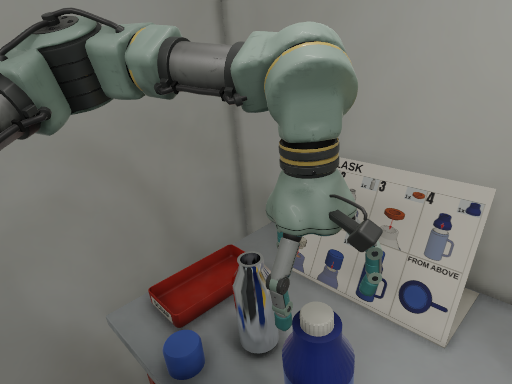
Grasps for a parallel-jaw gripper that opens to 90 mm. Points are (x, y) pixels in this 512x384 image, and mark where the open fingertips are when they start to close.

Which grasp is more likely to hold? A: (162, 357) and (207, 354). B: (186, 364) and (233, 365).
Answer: A

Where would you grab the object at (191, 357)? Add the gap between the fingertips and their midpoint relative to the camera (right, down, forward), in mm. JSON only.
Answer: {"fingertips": [[160, 365], [208, 347]], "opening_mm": 90, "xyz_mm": [-132, 305, 662]}

